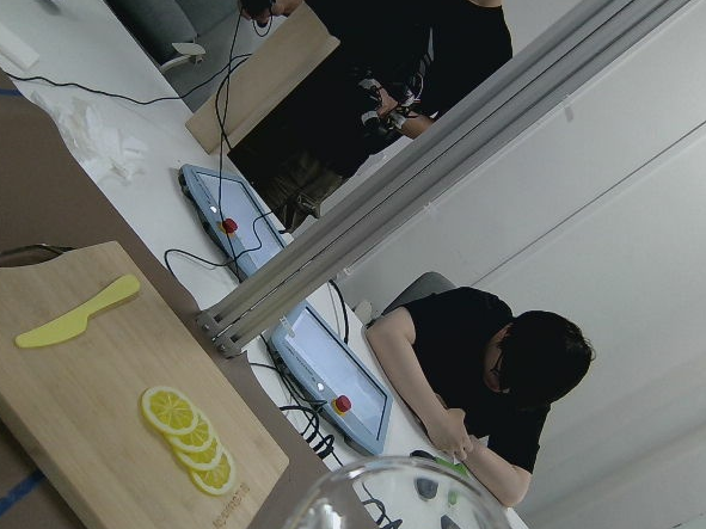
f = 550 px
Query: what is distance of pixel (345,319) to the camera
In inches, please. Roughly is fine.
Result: It's about 51 in away.
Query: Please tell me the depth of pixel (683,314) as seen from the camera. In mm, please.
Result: Approximately 2400 mm.
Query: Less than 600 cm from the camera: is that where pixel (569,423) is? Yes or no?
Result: Yes.
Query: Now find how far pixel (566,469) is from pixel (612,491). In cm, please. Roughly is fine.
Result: It comes to 24 cm.
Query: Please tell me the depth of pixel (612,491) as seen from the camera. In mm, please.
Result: 2245 mm or so.
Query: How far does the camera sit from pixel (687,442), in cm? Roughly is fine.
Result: 218 cm or so.
